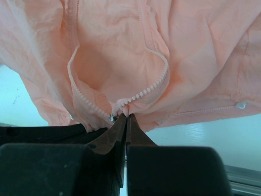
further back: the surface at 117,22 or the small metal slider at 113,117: the surface at 117,22
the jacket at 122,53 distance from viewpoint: 0.287 metres
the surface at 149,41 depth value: 0.260 metres
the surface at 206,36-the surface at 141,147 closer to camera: the surface at 141,147
